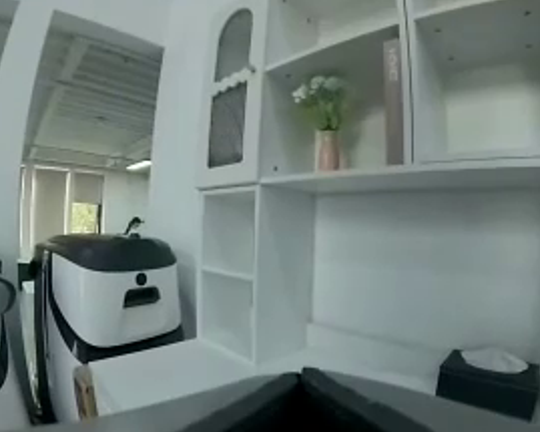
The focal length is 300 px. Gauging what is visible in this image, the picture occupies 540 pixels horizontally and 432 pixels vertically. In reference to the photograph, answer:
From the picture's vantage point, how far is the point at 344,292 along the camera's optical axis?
2.842 ft

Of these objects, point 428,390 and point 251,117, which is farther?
point 251,117

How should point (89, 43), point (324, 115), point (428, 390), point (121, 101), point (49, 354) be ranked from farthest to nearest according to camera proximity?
point (121, 101)
point (89, 43)
point (49, 354)
point (324, 115)
point (428, 390)

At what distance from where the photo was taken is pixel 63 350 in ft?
3.32

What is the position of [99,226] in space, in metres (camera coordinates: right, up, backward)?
(-3.419, -0.183, -5.719)

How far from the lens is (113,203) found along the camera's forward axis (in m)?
5.76

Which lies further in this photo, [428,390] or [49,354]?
[49,354]

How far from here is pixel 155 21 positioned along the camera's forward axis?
1.83 meters

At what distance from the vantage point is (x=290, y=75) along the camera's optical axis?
797 millimetres

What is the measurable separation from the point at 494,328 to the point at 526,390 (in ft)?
0.61

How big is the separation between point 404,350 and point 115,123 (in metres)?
4.15

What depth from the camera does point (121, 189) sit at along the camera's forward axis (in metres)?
5.87

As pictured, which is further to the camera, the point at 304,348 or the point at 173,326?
the point at 173,326

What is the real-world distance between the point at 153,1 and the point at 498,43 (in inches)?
84.36

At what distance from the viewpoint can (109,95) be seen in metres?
2.89

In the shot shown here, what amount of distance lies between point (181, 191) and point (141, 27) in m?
1.21

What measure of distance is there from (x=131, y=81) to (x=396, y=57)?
9.074 ft

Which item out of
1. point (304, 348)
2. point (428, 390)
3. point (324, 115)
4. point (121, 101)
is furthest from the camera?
point (121, 101)

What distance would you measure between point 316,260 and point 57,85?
3.14 meters

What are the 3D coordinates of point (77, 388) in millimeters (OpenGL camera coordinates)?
(-599, -517, -776)

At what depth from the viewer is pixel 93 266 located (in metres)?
1.06

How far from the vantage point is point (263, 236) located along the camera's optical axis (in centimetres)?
79.8

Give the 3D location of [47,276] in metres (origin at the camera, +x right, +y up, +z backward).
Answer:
(-0.931, -0.241, -1.113)
